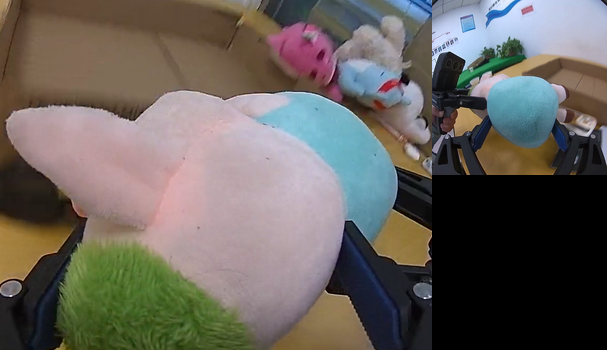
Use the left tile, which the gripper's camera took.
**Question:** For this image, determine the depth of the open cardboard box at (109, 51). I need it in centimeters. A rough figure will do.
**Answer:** 43

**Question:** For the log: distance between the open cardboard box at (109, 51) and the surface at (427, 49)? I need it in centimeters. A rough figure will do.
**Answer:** 83

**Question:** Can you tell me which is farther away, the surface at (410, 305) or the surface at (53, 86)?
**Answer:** surface at (53, 86)

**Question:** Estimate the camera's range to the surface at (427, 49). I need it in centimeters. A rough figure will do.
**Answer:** 73

